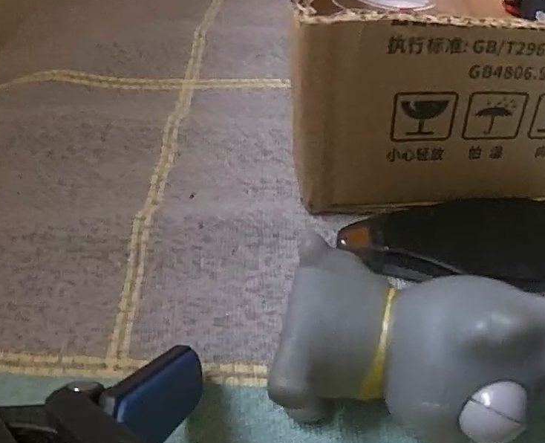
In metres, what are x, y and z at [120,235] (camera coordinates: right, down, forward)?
(-0.055, 0.005, 0.195)

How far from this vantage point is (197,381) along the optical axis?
0.14 metres

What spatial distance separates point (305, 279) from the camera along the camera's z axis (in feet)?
0.43

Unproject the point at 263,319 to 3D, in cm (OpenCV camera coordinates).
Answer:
(-0.3, 3.0, 17.1)

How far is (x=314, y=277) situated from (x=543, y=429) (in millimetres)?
82

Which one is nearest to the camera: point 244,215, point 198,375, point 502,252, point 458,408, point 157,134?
point 458,408

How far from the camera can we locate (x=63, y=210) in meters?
0.20

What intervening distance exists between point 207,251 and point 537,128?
119 millimetres

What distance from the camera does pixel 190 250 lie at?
7.51 inches

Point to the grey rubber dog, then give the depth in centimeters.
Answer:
(431, 354), 10.5 centimeters

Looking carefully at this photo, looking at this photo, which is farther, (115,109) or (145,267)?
(115,109)

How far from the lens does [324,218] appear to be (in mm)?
196

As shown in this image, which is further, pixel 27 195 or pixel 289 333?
pixel 27 195

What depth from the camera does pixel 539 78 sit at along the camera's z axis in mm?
153

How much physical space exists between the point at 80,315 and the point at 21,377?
0.03 metres

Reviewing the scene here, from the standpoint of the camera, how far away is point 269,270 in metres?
0.18

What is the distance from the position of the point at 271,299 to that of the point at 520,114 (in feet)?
0.33

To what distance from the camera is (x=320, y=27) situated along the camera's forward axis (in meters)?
0.14

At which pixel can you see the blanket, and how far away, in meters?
[74, 198], 0.209 meters
